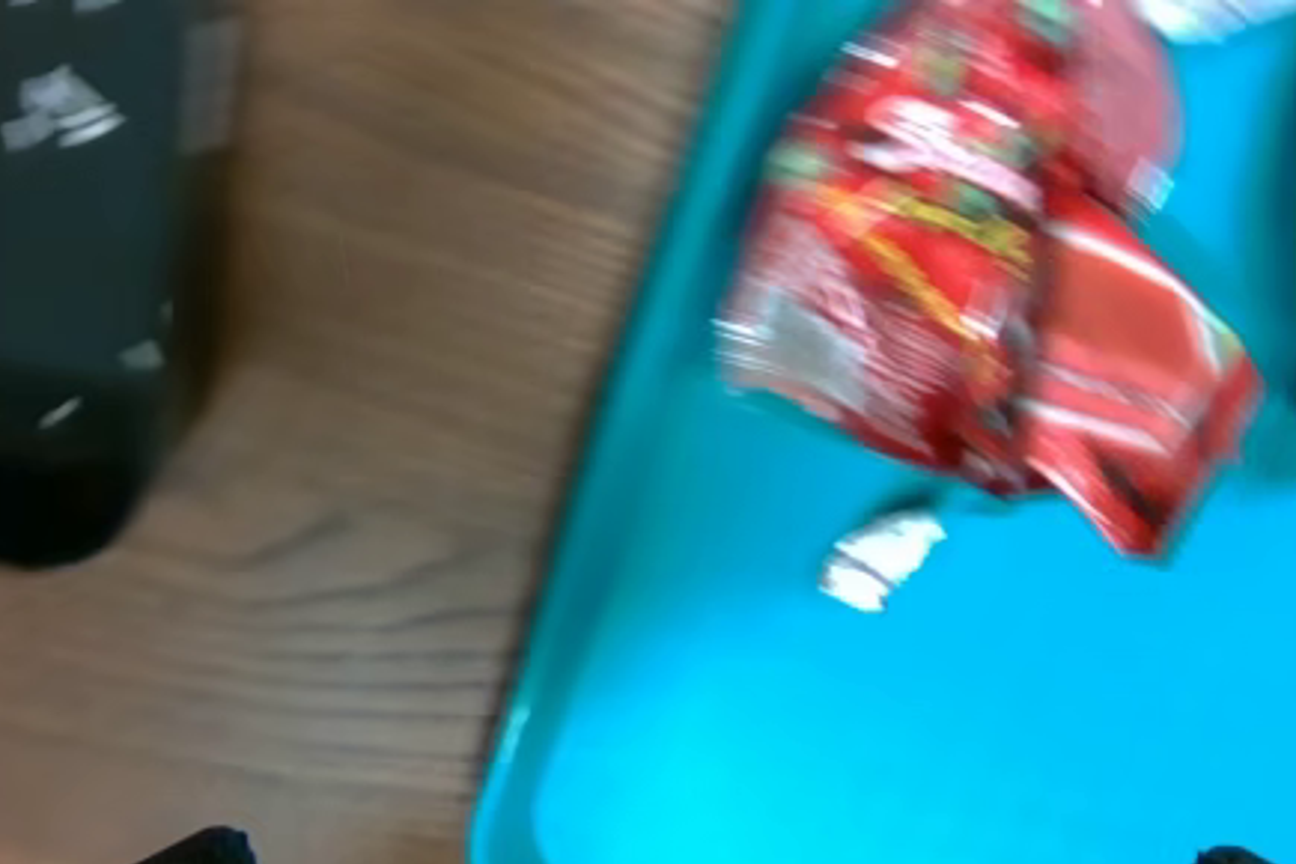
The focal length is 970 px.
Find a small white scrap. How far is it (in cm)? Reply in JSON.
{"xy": [883, 552], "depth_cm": 23.9}
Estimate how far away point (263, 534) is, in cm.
22.7
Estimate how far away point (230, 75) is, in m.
0.191
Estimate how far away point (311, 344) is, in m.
0.212
